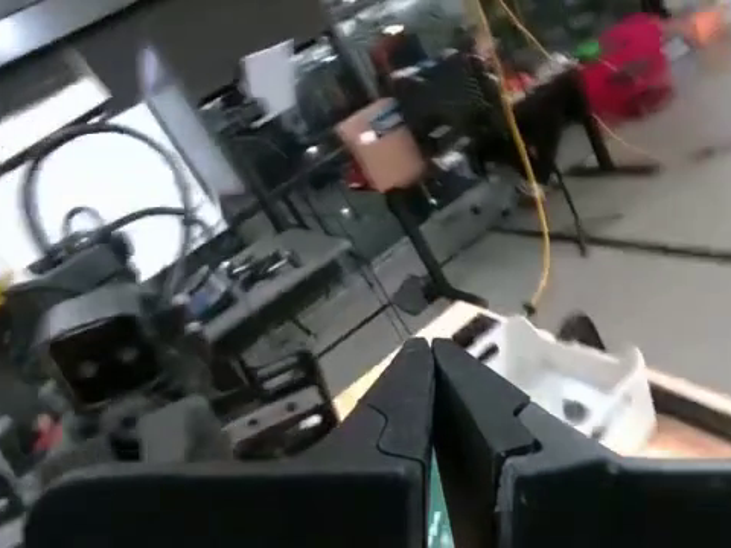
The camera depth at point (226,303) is 41.4 inches.
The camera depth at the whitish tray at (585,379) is 21.2 inches.
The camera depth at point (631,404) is 16.9 inches.
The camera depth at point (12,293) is 11.3 inches.
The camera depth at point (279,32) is 131.6 inches.
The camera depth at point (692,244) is 79.5 inches.
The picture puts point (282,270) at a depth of 41.9 inches.
